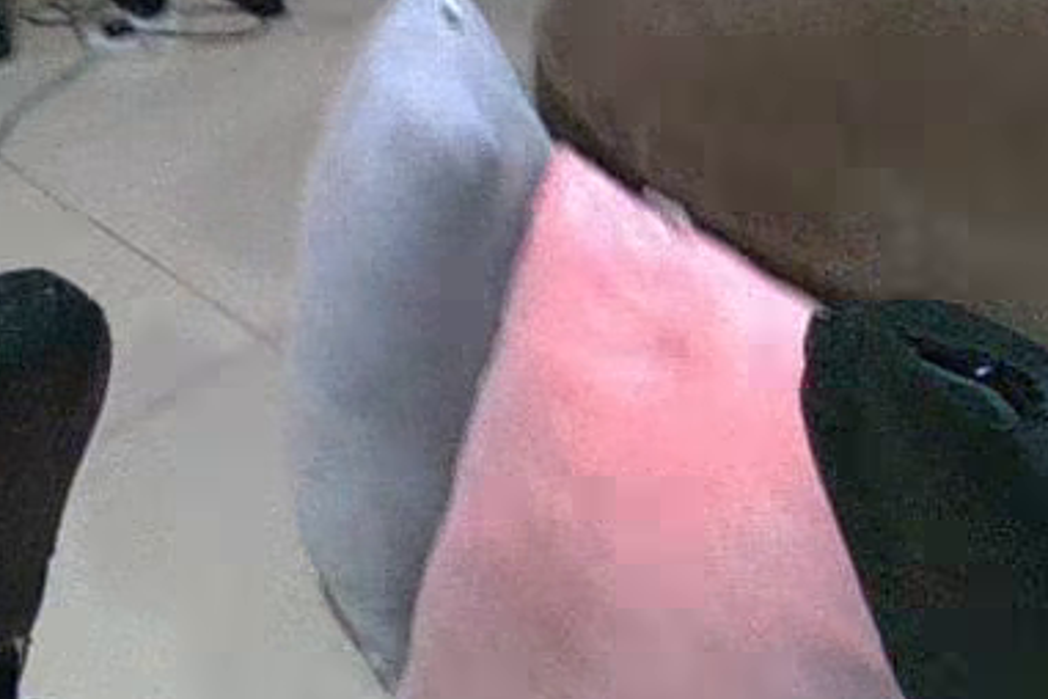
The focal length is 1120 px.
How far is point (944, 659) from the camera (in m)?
0.080
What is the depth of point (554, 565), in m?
0.495
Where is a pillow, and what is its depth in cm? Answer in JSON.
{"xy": [435, 147], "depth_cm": 55.7}
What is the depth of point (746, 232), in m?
0.497
